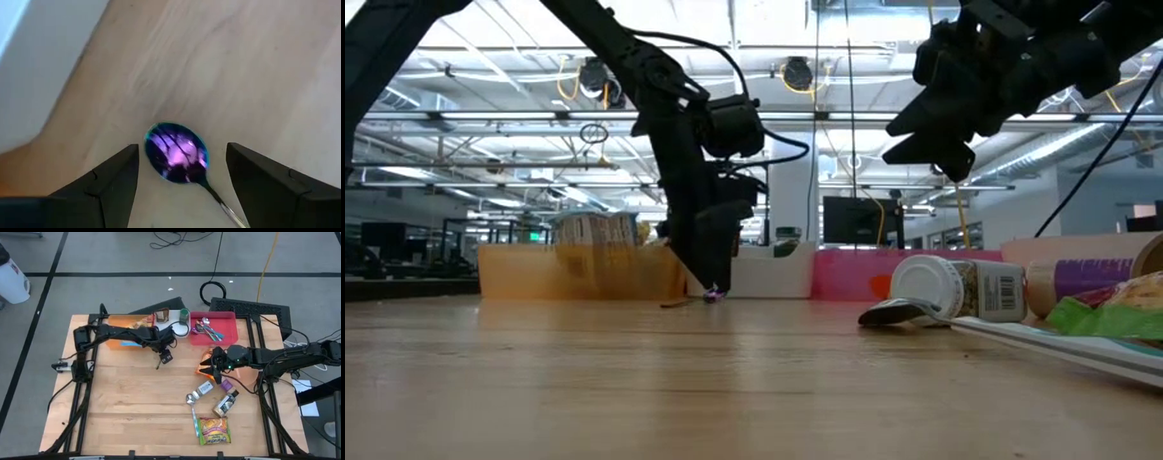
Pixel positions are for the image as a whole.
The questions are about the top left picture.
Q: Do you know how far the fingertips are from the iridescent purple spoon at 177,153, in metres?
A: 0.004 metres.
